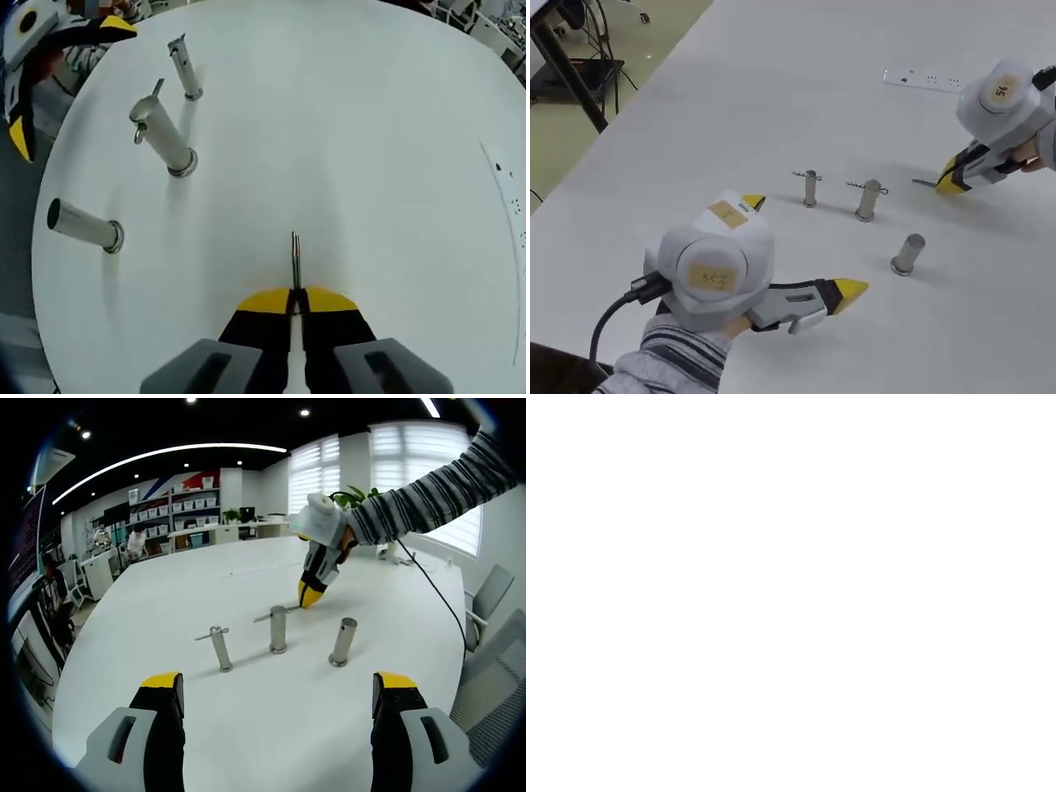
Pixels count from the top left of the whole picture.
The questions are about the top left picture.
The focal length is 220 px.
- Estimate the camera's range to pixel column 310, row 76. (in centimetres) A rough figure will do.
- The camera is 19 cm from pixel column 310, row 76.
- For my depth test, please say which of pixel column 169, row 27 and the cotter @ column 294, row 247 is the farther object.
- I think pixel column 169, row 27.
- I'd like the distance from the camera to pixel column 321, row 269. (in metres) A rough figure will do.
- Looks like 0.13 m.
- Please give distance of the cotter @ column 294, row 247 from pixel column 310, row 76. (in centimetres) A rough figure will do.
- That's roughly 17 cm.
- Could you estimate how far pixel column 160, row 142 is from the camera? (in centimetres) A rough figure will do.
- It's roughly 12 cm from the lens.
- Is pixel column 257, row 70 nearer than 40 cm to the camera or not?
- yes
